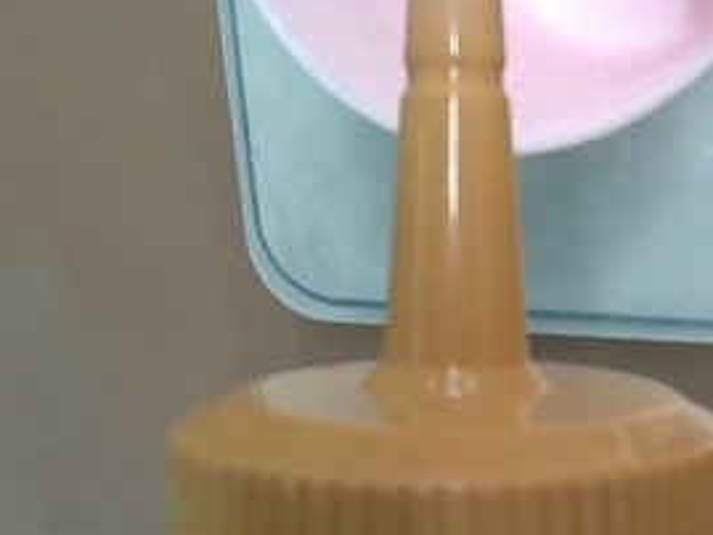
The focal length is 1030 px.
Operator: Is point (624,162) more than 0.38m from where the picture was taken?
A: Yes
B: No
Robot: B: No
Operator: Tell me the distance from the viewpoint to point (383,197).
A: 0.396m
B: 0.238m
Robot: B: 0.238m
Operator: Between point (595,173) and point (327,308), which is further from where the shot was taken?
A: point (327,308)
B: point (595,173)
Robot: A: point (327,308)
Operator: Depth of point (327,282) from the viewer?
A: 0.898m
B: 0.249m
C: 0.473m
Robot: B: 0.249m
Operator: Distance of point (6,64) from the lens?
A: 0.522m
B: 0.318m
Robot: B: 0.318m
